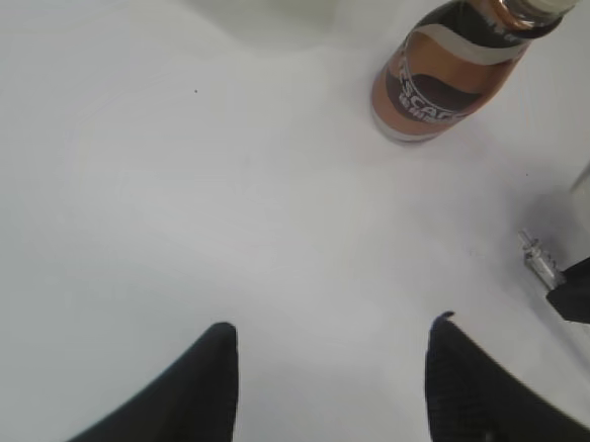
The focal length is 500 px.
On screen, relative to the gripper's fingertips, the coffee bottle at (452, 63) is higher.
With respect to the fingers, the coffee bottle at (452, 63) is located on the right.
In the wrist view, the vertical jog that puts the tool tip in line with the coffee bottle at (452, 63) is 59 mm up.
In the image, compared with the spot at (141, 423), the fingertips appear higher.
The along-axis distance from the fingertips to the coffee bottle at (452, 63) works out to 155 mm.
